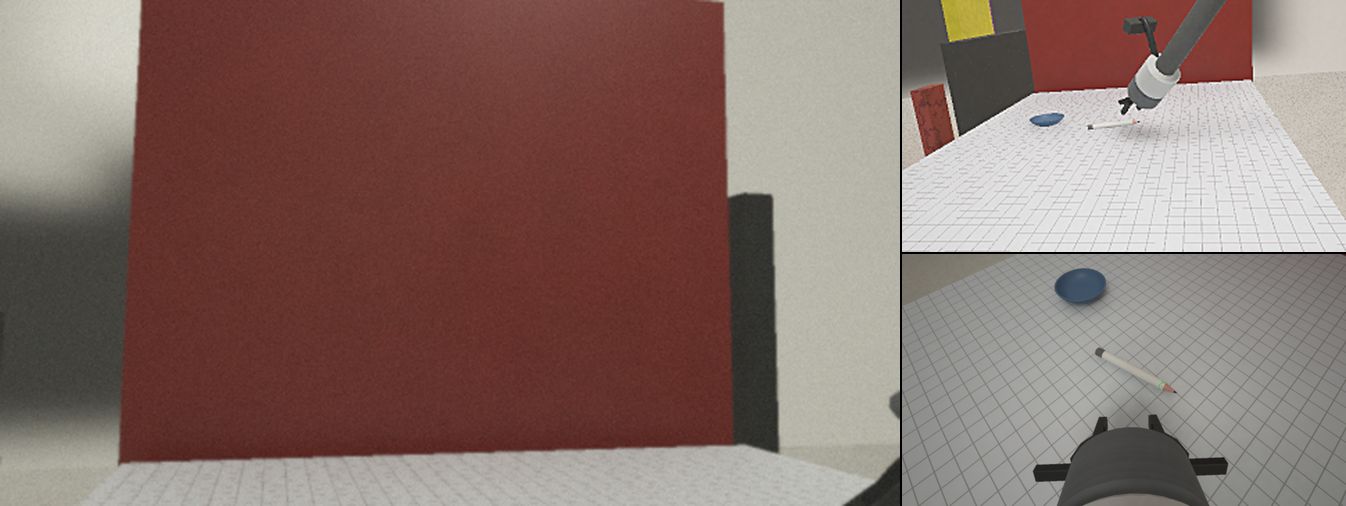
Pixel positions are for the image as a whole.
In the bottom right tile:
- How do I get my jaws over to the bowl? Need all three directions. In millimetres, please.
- Travel 79 millimetres left, 129 millimetres up and 225 millimetres forward.
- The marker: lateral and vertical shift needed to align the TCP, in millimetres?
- Correction is 10 millimetres right and 19 millimetres up.
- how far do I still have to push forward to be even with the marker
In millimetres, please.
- Approximately 83 millimetres.
